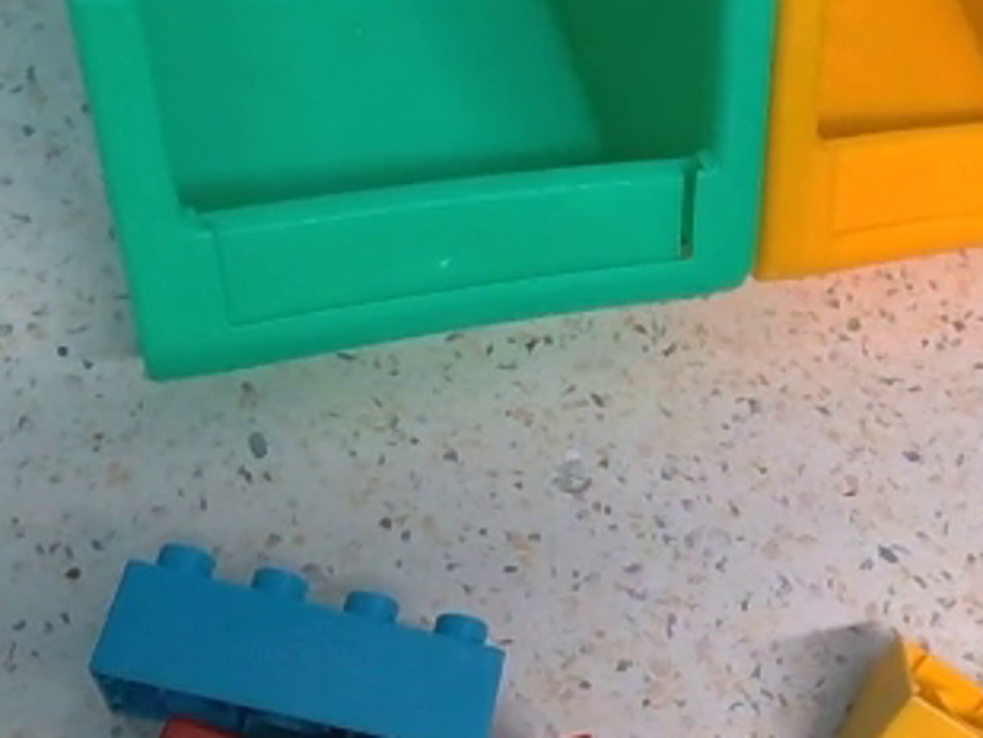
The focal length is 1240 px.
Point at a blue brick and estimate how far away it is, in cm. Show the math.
Pixel: (294, 660)
Edge pixels: (106, 619), (494, 706)
Span in pixels = sqrt((494 - 106)^2 + (706 - 619)^2) = 398 px
True span: about 6.3 cm
Distance from the camera = focal length * true span / span in pixels = 1240 * 6.3 / 398 = 19.6 cm
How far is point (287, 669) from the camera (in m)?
0.20
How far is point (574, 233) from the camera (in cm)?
23.9
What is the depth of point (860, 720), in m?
0.25
